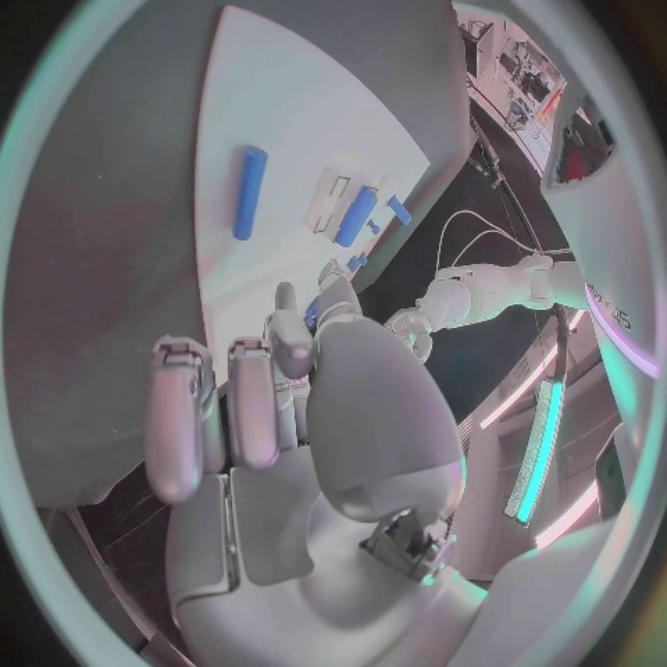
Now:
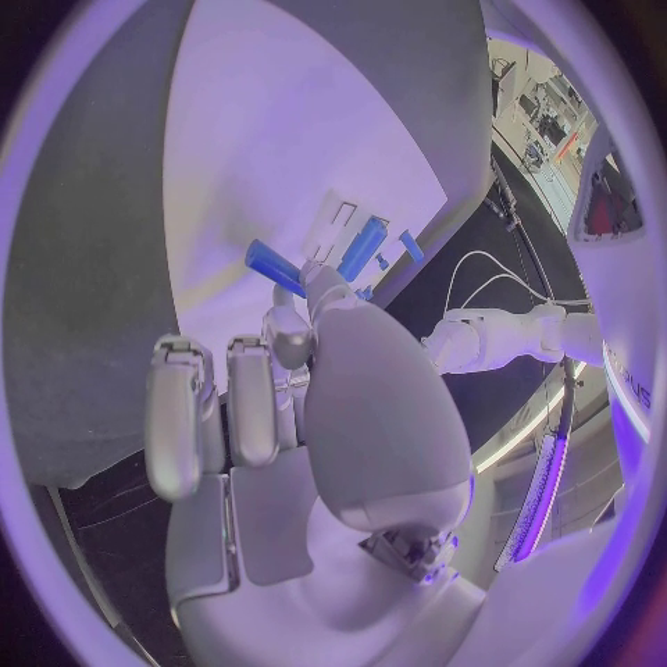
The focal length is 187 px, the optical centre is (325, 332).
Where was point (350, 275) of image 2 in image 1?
[347, 242]
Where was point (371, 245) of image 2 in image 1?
[364, 212]
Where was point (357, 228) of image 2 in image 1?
[351, 198]
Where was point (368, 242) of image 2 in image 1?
[361, 210]
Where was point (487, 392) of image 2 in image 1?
[483, 346]
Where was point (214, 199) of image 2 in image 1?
[236, 184]
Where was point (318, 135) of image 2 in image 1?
[317, 124]
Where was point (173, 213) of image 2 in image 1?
[202, 198]
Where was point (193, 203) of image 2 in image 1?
[220, 188]
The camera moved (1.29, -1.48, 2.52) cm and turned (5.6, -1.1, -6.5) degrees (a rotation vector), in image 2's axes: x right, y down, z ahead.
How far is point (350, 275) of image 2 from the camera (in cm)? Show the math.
In image 1: (347, 242)
Lens distortion: too large to triangulate
Depth ~ 19.0 cm
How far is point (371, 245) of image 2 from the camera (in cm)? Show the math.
In image 1: (364, 212)
Lens distortion: too large to triangulate
Depth ~ 16.4 cm
